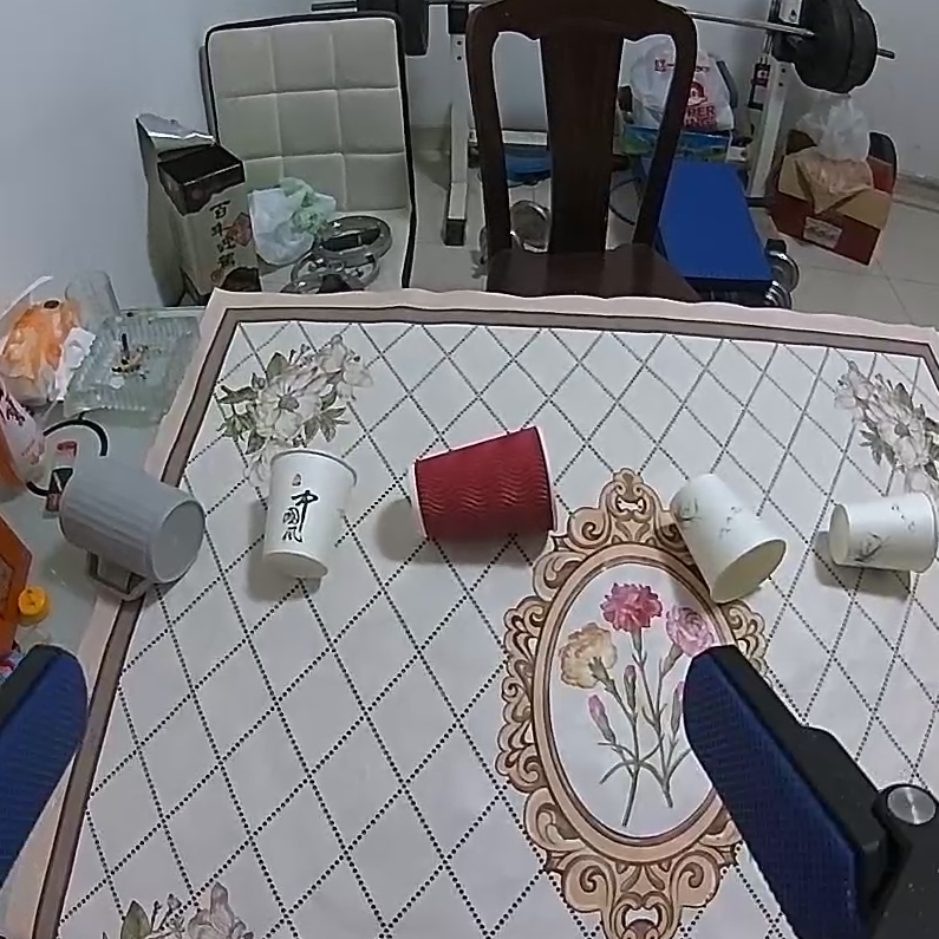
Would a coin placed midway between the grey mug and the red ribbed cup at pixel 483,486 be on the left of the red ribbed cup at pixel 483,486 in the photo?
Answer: yes
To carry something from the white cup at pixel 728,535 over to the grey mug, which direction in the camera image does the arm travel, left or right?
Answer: left
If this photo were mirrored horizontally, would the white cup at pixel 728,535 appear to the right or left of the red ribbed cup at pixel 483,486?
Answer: left
